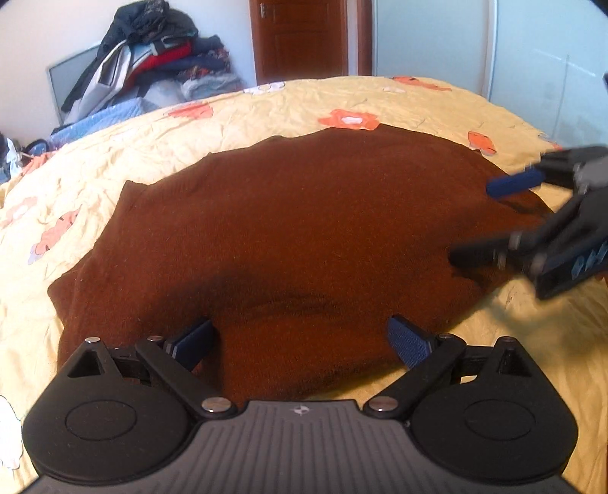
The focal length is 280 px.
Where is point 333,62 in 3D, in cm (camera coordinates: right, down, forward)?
(31.1, -184.7, 228.9)

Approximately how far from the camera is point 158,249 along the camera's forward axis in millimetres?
178

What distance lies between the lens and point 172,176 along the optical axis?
282mm

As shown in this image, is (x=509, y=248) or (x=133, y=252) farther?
(x=133, y=252)

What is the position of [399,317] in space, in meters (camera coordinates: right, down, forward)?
(0.047, 0.030, 0.129)

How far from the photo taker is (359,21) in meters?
1.15

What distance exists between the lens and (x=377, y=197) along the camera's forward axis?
0.710 feet

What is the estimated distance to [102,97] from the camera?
48.56 inches

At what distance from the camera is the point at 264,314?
147 millimetres

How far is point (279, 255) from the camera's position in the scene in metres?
0.17

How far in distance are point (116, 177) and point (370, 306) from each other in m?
0.35

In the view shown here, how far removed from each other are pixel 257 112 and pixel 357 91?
24.5 centimetres

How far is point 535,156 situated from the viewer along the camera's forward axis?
324 mm

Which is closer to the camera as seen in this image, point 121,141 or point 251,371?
point 251,371

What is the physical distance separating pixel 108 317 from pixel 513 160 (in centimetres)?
48.3

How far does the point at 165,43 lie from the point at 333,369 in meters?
2.02

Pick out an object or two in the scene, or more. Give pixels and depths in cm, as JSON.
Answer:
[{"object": "brown door", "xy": [300, 38], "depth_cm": 202.3}, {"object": "yellow flowered bedspread", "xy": [265, 110], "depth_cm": 45.5}, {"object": "brown knit garment", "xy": [296, 227], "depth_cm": 19.1}]

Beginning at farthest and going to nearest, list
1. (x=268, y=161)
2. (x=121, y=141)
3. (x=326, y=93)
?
1. (x=326, y=93)
2. (x=121, y=141)
3. (x=268, y=161)
